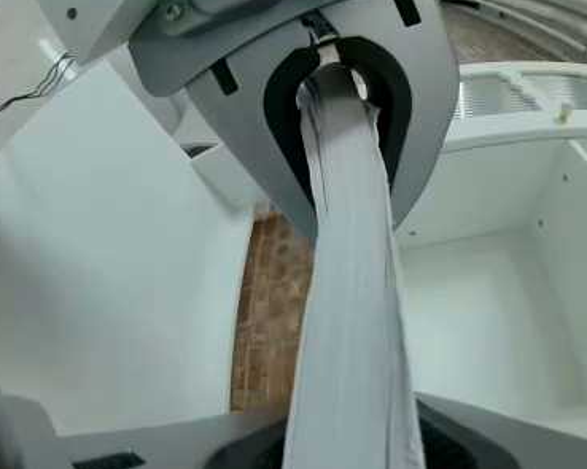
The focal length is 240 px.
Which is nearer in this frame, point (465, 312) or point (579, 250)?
point (579, 250)

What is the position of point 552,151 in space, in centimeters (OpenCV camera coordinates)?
(34.9, -13.9, 20.5)

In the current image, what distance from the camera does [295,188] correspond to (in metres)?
0.118

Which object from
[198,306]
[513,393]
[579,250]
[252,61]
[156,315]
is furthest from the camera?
[198,306]

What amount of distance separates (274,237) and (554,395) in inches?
33.00

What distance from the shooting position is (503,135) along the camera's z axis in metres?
0.216

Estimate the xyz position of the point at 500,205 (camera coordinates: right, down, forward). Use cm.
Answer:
(35.5, -6.5, 31.7)

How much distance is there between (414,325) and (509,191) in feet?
0.993

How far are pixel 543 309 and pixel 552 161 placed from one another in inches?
10.89

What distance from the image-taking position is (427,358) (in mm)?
344

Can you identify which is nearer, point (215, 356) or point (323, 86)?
point (323, 86)

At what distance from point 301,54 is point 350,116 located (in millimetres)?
34

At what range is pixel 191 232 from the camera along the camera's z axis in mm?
656

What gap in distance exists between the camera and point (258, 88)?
0.099 m

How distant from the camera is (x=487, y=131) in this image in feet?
0.768

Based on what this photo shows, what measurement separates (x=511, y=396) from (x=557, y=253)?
279 millimetres

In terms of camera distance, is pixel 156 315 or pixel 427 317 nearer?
pixel 427 317

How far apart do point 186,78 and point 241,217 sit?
0.726 meters

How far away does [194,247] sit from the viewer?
0.651 m

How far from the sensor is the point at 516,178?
0.261 meters

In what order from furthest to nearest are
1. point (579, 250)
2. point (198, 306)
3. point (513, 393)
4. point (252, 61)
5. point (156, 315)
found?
point (198, 306) > point (156, 315) > point (513, 393) > point (579, 250) > point (252, 61)

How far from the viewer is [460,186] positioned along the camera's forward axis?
302 millimetres

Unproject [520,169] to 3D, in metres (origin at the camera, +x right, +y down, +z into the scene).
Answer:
(0.321, -0.113, 0.245)
